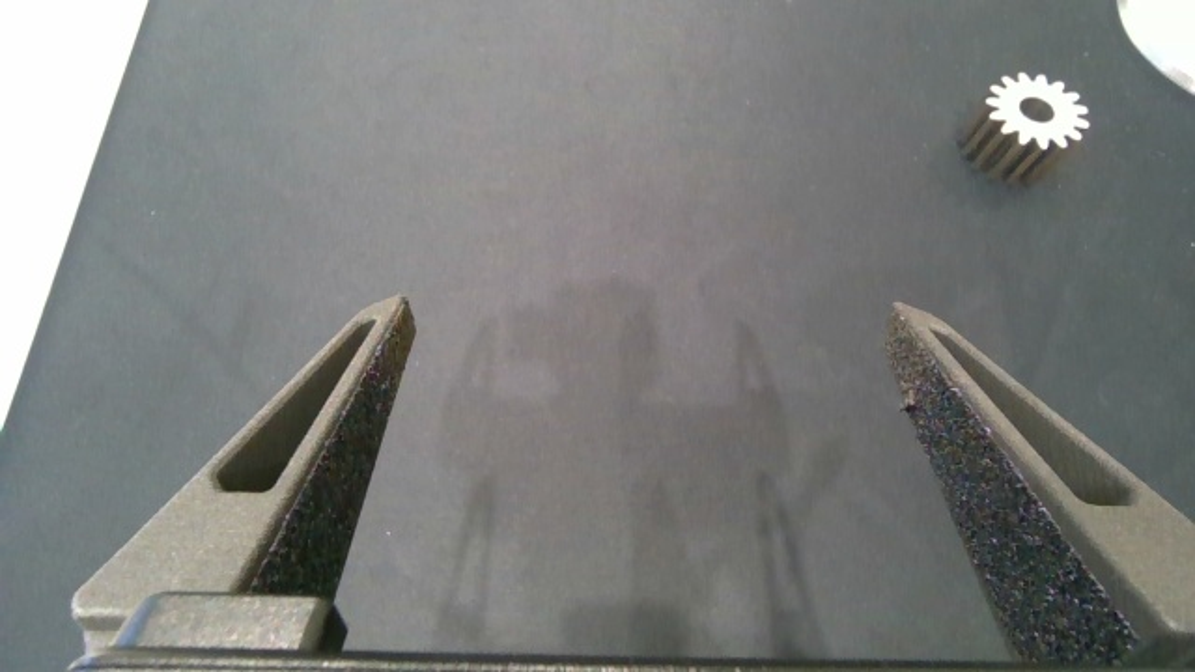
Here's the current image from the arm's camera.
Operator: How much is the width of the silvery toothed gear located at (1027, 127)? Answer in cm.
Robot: ~4.0 centimeters
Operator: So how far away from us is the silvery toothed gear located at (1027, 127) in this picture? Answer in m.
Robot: ~0.259 meters
